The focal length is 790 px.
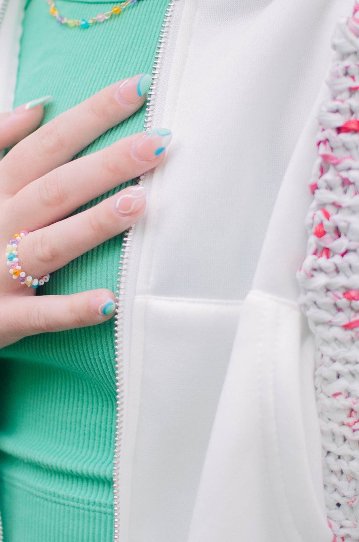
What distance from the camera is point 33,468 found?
1012mm

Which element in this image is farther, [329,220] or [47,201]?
[47,201]

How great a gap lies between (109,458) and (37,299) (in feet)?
0.67

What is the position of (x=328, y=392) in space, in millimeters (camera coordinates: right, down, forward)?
(135, 110, 738)

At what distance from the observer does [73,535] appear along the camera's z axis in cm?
95

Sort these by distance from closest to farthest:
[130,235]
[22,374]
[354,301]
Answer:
[354,301], [130,235], [22,374]

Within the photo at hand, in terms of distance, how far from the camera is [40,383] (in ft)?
3.31

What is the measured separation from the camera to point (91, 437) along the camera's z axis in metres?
0.94

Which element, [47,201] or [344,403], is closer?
[344,403]

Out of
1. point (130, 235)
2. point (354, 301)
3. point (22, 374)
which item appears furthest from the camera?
point (22, 374)

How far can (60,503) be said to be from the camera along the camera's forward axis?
0.96 metres

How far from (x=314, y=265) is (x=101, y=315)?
24 centimetres

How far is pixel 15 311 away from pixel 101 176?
184 millimetres

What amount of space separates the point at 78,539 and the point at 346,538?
0.34m

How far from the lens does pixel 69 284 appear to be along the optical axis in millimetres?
924

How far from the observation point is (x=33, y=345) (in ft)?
3.18

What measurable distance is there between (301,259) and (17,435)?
1.60 feet

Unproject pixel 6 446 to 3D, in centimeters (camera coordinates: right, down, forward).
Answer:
(-22, 23, 103)

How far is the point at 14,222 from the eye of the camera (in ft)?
3.02

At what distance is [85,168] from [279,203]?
236 millimetres

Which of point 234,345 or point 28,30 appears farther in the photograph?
point 28,30

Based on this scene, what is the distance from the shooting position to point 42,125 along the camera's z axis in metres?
0.99

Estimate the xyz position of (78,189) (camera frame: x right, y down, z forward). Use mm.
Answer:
(-113, -91, 878)
